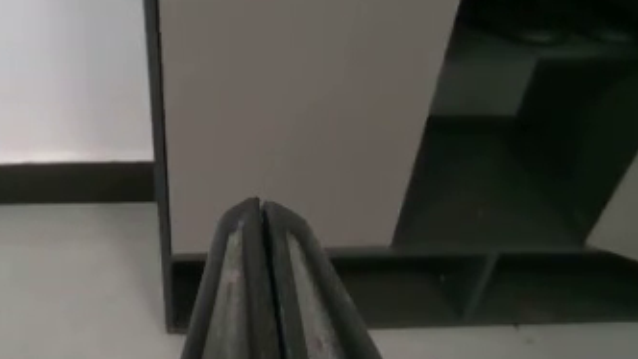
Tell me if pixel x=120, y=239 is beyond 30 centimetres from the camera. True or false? True.
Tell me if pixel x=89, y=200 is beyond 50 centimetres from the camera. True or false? True.
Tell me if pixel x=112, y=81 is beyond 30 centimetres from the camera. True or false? True.
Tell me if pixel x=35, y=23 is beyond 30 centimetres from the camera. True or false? True.
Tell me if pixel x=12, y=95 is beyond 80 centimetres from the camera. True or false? False.
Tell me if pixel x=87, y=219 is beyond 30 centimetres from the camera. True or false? True.
